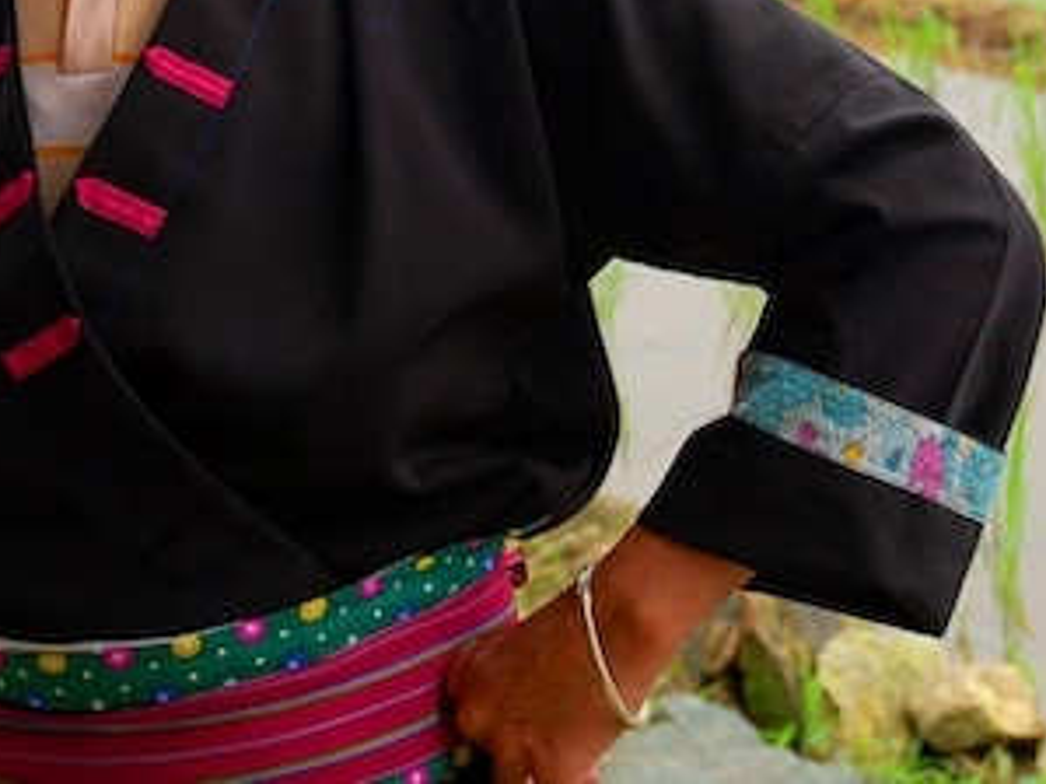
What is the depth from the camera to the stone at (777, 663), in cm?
247.9
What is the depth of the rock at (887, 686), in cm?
249.0
